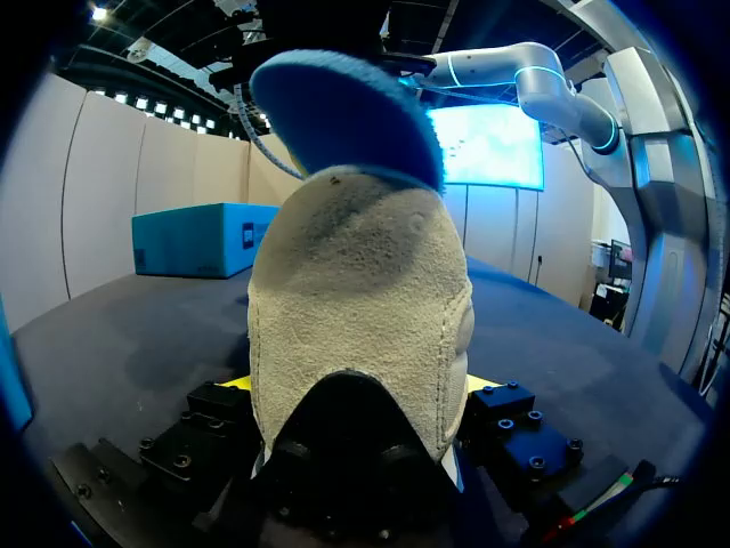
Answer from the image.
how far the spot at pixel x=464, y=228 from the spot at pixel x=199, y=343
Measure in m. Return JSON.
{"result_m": 2.266}
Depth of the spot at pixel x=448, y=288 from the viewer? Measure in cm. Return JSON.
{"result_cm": 7.1}
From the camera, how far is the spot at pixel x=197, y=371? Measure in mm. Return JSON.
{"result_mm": 146}
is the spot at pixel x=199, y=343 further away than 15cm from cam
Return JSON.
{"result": true}
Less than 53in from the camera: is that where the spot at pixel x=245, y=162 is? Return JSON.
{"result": false}
